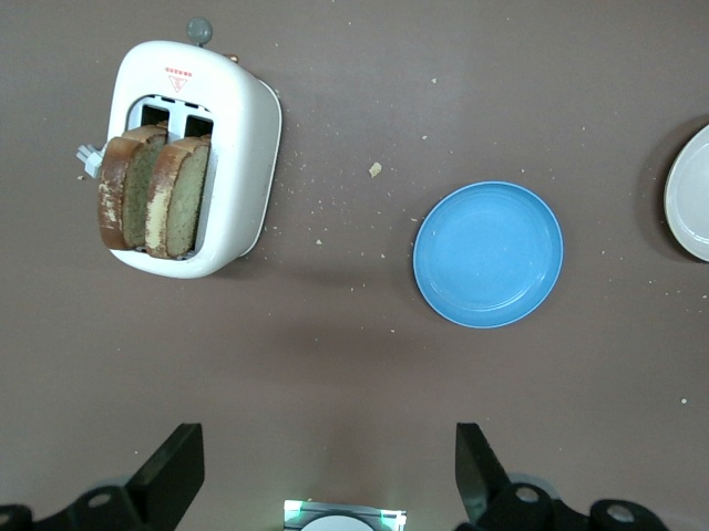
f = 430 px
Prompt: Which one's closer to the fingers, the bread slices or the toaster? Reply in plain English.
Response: Pretty sure it's the bread slices.

